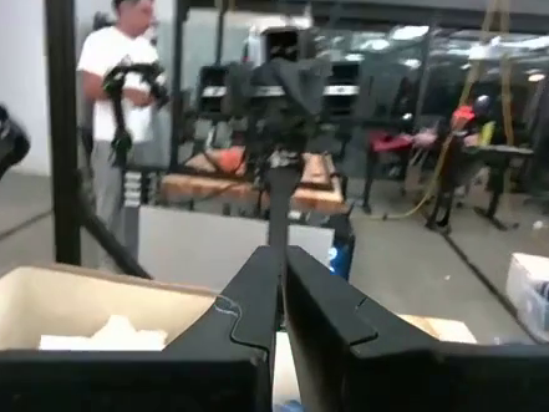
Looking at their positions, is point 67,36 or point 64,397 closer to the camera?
point 64,397

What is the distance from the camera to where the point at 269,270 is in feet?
0.287

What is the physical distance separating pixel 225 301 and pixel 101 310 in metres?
0.486

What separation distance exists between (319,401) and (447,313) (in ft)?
8.458

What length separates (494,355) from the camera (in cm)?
3.7

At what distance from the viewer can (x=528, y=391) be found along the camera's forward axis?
3.8 cm

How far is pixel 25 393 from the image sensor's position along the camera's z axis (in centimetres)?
3.4

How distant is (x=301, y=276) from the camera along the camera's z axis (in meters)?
0.085

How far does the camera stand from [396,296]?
97.94 inches

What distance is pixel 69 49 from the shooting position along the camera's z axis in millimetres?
526

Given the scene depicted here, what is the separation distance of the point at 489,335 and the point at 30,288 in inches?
92.39

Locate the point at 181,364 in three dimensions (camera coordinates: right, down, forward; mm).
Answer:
(-8, 13, 34)

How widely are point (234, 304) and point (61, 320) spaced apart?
1.717 feet

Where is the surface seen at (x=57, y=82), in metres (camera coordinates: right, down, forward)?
(-0.301, -0.171, 0.538)

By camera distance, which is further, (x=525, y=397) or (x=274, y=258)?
(x=274, y=258)

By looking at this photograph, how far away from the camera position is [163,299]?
0.480 meters

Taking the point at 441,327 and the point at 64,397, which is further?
the point at 441,327
